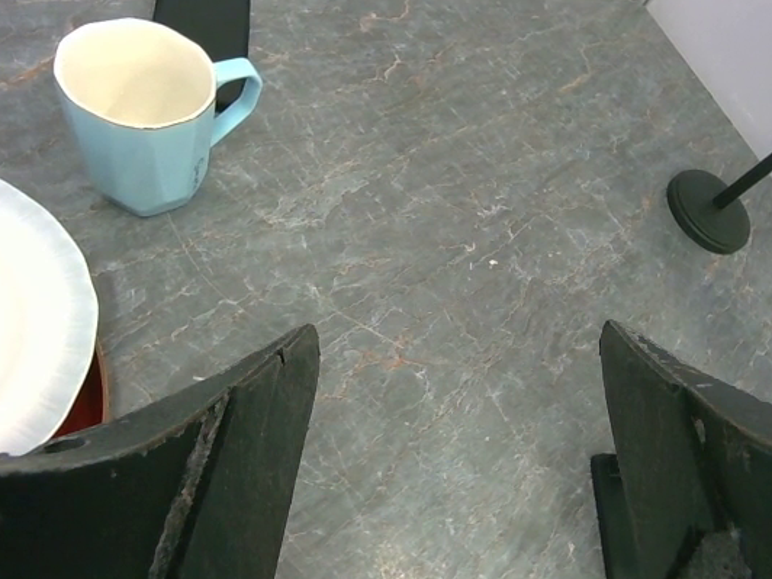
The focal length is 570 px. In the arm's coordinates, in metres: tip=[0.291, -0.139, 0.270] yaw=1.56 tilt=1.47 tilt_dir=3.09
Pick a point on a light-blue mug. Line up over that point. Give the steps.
Light-blue mug: pixel (135, 81)
Spot straight below the gripper: (306, 509)
Gap right in the image ≈ -0.156 m
Gap up in the image ≈ 0.228 m
Image right, in the arm's axes = (cos(yaw), sin(yaw)) = (cos(1.56), sin(1.56)) = (0.011, 1.000)
Image up, in the arm's axes = (-sin(yaw), cos(yaw)) = (-1.000, 0.011)
Move = gap right · image right + gap up · image up = -0.156 · (0.011, 1.000) + 0.228 · (-1.000, 0.011) = (-0.230, -0.153) m
New position = tip + move = (0.291, -0.139) + (-0.230, -0.153) = (0.061, -0.292) m
Distance to move = √((-0.230)² + (-0.153)²) = 0.276 m
Lined up already (within 0.02 m)? 0.276 ≥ 0.02, so no
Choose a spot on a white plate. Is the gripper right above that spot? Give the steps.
White plate: pixel (45, 309)
Spot straight below the gripper: (306, 509)
Gap right in the image ≈ -0.157 m
Gap up in the image ≈ 0.076 m
Image right, in the arm's axes = (cos(yaw), sin(yaw)) = (cos(1.56), sin(1.56)) = (0.011, 1.000)
Image up, in the arm's axes = (-sin(yaw), cos(yaw)) = (-1.000, 0.011)
Move = gap right · image right + gap up · image up = -0.157 · (0.011, 1.000) + 0.076 · (-1.000, 0.011) = (-0.078, -0.156) m
New position = tip + move = (0.291, -0.139) + (-0.078, -0.156) = (0.213, -0.295) m
Distance to move = √((-0.078)² + (-0.156)²) = 0.174 m
Lined up (within 0.02 m)? 0.174 ≥ 0.02, so no
